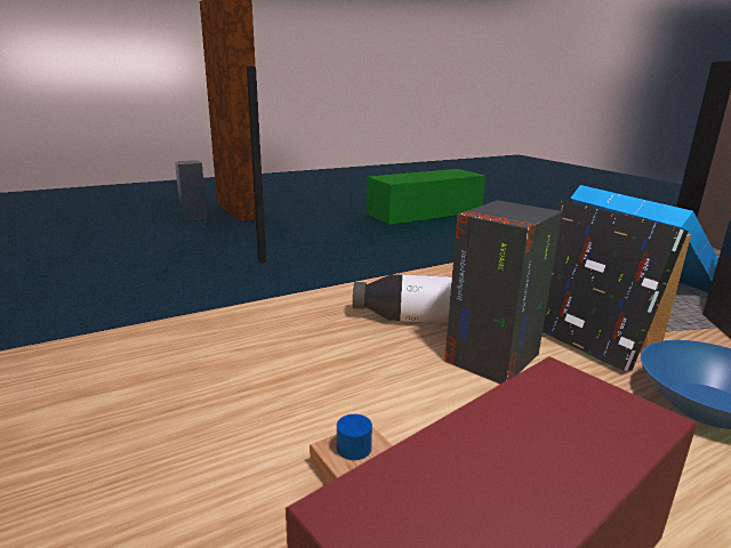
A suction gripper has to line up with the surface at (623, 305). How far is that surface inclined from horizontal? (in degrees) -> 72
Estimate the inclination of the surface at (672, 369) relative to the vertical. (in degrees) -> 47
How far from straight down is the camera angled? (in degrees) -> 69
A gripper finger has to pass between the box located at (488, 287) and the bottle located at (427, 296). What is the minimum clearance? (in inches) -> 0.3
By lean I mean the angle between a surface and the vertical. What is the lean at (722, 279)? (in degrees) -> 0
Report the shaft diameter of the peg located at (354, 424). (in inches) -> 0.9
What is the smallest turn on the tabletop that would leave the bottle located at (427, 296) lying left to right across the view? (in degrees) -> 5
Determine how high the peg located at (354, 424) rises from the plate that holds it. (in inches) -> 0.8
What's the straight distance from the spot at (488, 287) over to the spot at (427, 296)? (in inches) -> 4.3
